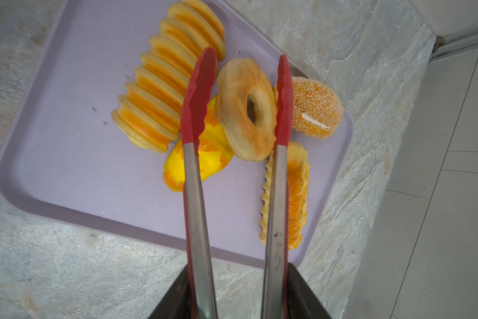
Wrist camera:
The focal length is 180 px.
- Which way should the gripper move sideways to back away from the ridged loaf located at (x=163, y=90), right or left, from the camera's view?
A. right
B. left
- A
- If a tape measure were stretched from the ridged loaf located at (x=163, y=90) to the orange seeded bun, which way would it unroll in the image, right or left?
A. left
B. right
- B
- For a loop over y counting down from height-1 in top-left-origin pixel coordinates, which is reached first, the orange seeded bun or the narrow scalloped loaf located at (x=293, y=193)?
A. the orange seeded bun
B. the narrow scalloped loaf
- B
